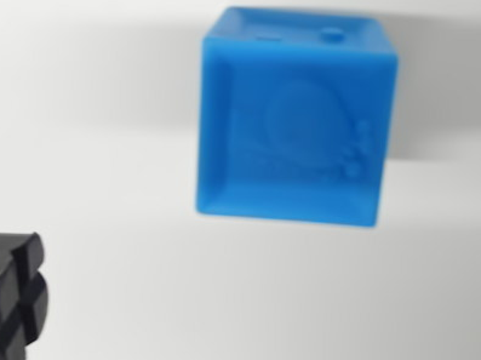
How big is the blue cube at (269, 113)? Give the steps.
True span ≈ 5.2 cm
Edges: (201, 108), (389, 123)
Span in pixels = √((389 - 201)² + (123 - 108)²) = 189 px
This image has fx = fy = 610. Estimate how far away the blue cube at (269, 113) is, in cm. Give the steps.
Distance = focal length × true span / span in pixels = 610 × 5.2 / 189 = 16.8 cm
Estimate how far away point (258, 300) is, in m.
0.245
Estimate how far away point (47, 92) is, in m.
0.220
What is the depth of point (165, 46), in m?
0.216
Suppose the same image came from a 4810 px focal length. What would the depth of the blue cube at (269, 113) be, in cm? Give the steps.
Distance = focal length × true span / span in pixels = 4810 × 5.2 / 189 = 132.3 cm
